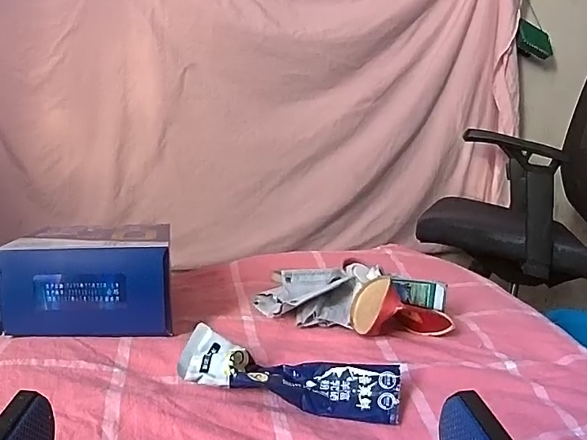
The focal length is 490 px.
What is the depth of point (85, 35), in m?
1.24
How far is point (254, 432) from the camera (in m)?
0.28
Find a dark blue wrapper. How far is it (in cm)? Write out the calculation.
Pixel: (320, 388)
Edges: (314, 414), (315, 362)
Apparent span = √((315 − 314)² + (414 − 362)²) = 52 px
Physical span ≈ 3.5 cm
Distance from the camera = focal length × physical span / apparent span = 490 × 3.5 / 52 = 33.0 cm
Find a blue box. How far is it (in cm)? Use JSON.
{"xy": [73, 281], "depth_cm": 36.6}
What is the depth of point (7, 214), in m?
1.32
